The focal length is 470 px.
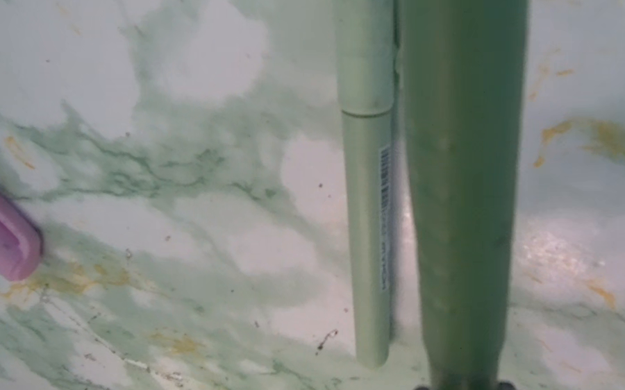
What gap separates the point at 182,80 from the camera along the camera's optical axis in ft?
0.47

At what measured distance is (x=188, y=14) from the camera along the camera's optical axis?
13.2 cm

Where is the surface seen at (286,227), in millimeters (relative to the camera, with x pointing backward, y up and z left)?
(-151, -9, 6)

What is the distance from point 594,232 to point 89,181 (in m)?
0.16

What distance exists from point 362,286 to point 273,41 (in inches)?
2.60

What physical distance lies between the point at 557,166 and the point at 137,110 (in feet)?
0.40

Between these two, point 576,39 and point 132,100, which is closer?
point 576,39

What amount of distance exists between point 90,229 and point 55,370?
8.6cm

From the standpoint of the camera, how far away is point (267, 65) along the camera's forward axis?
12.8 cm

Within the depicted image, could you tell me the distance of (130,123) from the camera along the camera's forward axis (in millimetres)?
160

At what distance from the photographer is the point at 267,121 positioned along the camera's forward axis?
0.446 ft

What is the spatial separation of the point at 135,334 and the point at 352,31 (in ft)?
0.51

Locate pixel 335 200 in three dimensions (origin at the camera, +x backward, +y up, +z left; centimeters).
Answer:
(-13.8, -0.1, -0.8)

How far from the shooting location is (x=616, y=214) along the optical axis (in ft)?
0.32

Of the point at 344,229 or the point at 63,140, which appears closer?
the point at 344,229

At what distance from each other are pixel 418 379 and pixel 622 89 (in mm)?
109

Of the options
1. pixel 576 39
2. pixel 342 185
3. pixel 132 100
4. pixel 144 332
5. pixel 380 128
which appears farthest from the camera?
pixel 144 332

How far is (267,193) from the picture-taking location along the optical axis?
0.15 metres

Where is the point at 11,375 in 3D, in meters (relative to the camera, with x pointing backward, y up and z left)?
(-0.267, -0.073, 0.126)

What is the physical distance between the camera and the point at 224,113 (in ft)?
0.46

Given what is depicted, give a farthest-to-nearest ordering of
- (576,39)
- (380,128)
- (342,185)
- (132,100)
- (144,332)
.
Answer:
(144,332)
(132,100)
(342,185)
(380,128)
(576,39)

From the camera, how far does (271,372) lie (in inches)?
7.33

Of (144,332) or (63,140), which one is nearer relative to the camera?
(63,140)
